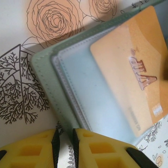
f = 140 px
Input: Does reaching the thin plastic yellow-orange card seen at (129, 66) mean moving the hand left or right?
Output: right
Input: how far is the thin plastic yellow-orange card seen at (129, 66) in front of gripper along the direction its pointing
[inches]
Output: 1.0 inches
